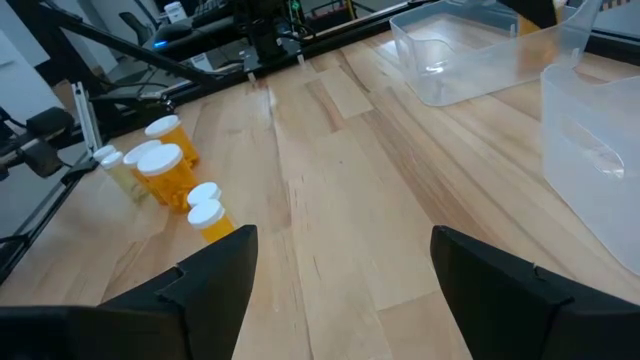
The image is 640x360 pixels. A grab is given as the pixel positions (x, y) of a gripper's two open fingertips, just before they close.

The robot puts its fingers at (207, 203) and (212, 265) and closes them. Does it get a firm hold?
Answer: Yes

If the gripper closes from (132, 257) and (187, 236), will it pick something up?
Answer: No

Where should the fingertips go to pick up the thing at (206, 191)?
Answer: [[192, 238], [246, 214]]

